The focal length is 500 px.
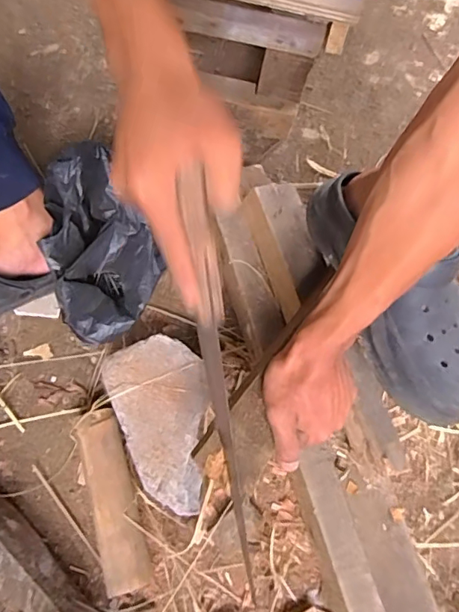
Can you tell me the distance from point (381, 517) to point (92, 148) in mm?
520

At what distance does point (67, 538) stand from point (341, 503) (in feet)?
0.995

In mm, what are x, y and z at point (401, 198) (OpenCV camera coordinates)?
(112, -71, 334)

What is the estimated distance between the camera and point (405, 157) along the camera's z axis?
0.325 meters

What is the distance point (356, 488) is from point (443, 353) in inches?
7.32

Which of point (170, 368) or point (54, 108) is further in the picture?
point (54, 108)

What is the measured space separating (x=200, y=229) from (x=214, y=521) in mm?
378

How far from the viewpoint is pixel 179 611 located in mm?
542

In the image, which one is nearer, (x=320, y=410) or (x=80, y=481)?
(x=320, y=410)

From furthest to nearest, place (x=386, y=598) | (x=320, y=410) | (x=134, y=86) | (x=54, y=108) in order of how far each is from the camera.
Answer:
1. (x=54, y=108)
2. (x=386, y=598)
3. (x=320, y=410)
4. (x=134, y=86)

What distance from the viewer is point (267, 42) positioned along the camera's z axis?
1.814 ft

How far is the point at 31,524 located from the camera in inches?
21.65

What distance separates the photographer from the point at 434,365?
475 millimetres

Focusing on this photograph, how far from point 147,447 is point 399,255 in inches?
12.74

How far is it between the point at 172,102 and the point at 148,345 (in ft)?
1.029

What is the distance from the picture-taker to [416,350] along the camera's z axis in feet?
1.570

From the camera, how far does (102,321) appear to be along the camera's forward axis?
56.2 cm

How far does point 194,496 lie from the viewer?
0.537 metres

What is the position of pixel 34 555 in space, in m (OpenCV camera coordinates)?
(-0.203, 0.258, 0.510)

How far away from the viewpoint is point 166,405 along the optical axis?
1.770 ft

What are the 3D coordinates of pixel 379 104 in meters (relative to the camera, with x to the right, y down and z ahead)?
(0.225, -0.306, 0.765)

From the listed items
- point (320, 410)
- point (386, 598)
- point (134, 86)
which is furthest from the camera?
point (386, 598)
